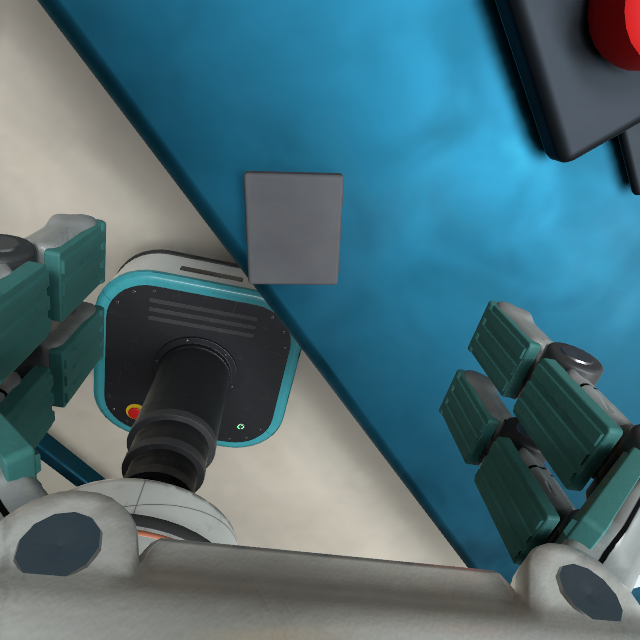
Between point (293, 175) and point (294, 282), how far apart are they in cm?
5.7

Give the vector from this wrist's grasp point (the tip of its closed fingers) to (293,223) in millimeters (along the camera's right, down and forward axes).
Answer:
(-6, -53, 83)

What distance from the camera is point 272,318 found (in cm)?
100.2

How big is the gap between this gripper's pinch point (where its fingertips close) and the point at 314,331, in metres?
0.124

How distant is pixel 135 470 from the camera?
0.723m

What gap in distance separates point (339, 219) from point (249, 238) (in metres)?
0.048

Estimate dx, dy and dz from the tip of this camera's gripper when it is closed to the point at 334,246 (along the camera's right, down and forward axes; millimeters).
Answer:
(16, -42, 90)

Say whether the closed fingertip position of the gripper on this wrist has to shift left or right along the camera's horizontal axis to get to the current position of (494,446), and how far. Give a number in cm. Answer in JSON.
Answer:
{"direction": "right", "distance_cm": 5.9}

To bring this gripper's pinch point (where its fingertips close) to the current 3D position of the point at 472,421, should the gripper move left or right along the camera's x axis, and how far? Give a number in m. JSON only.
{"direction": "right", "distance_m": 0.058}

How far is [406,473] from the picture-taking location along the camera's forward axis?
1.108 feet

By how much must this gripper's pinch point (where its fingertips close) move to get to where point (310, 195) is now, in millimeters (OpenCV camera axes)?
(3, -65, 77)

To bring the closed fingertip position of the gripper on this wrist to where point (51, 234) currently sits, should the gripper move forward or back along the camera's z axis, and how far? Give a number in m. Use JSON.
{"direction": "back", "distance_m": 0.039}

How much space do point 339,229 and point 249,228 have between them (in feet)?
0.154

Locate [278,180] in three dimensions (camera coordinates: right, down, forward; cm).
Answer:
(-2.1, -6.9, 22.1)

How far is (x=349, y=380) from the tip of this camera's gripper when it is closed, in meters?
0.151

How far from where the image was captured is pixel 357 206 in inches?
9.35

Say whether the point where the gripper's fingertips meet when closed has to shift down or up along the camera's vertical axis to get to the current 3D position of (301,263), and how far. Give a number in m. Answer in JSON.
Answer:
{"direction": "up", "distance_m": 0.033}

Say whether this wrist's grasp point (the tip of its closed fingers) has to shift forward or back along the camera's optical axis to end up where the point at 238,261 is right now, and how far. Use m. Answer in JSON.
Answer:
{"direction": "forward", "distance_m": 0.104}

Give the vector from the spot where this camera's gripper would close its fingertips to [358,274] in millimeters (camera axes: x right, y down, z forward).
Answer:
(30, -29, 108)

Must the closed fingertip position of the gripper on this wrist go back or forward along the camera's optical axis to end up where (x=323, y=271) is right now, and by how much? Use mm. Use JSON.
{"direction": "forward", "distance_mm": 97}
